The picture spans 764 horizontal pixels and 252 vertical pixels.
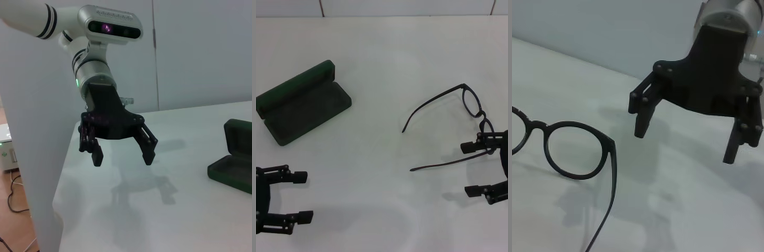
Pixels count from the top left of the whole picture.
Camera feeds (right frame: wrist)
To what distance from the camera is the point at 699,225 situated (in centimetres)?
48.4

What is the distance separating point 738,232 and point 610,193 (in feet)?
0.403

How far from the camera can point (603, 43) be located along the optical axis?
901mm

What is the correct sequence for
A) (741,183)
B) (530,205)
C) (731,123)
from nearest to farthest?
(530,205), (741,183), (731,123)

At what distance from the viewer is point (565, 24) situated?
2.954 ft

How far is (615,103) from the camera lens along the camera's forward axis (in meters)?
0.748

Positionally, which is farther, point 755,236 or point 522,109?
point 522,109

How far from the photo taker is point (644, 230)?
44.5 centimetres

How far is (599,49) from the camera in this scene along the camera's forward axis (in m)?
0.905

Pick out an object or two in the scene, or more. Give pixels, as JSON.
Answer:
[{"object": "glasses", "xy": [538, 126]}]

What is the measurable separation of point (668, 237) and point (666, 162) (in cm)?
16.1

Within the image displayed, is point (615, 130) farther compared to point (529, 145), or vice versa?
point (615, 130)

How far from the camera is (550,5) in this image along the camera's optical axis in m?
0.894

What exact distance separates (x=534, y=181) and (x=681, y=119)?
34.3cm

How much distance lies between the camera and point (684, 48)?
34.82 inches

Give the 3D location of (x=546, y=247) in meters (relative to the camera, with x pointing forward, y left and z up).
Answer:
(0.378, 0.068, -0.090)

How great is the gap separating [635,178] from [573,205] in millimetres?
105

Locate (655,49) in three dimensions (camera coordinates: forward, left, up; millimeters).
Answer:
(892, -30, 131)
